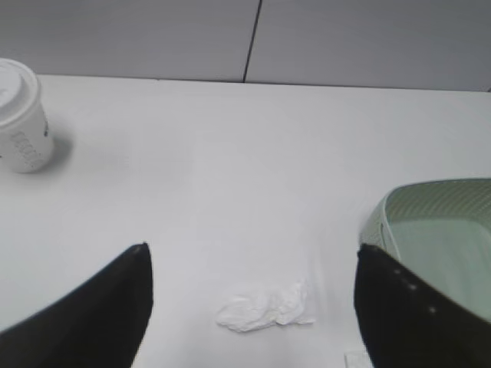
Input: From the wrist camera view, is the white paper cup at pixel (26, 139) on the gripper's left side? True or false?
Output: true
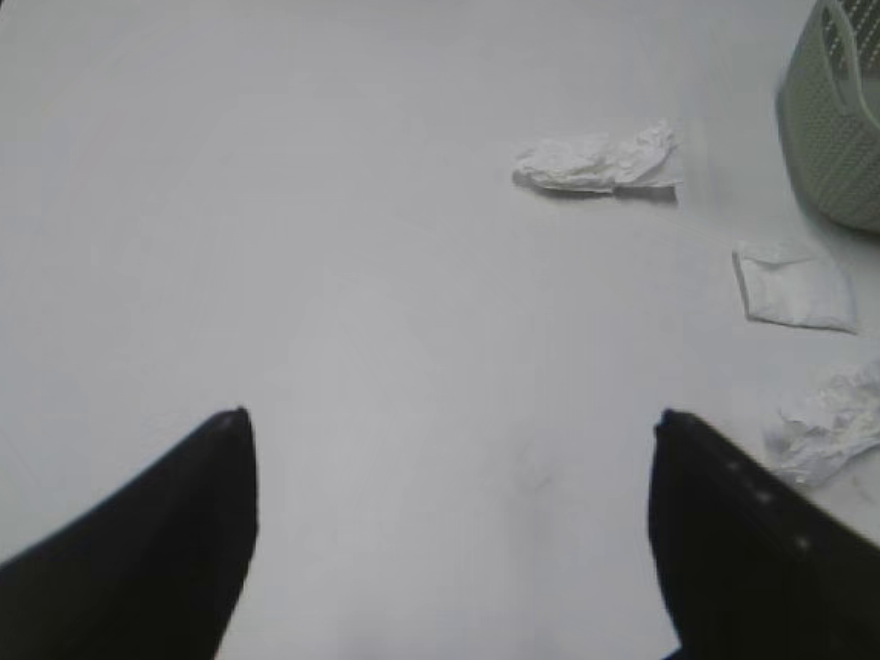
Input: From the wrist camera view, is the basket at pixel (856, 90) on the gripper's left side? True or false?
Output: false
